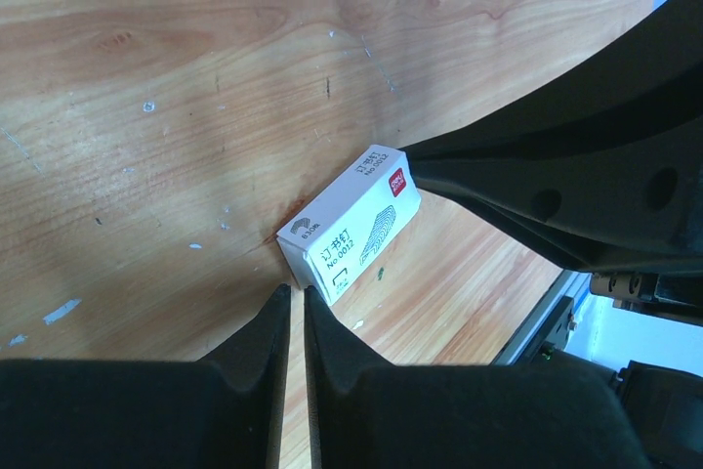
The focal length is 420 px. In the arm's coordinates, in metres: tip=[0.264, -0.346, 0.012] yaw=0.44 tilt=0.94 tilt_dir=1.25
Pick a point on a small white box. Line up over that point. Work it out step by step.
Small white box: pixel (345, 227)
Where the gripper would land: (285, 287)
Gap right in the picture: about 0.008 m
Gap up in the picture: about 0.025 m
Picture right, in the arm's axes = (cos(yaw), sin(yaw)) = (cos(0.44), sin(0.44)) = (0.905, 0.426)
Picture up, in the arm's axes = (-sin(yaw), cos(yaw)) = (-0.426, 0.905)
Move = gap right * picture right + gap up * picture up = 0.008 * (0.905, 0.426) + 0.025 * (-0.426, 0.905) = (-0.003, 0.026) m
New position = tip + move = (0.264, -0.346) + (-0.003, 0.026) = (0.261, -0.320) m
Distance to move = sqrt((-0.003)^2 + 0.026^2) = 0.026 m
Lined up before the move (within 0.02 m)? 0.026 >= 0.02, so no
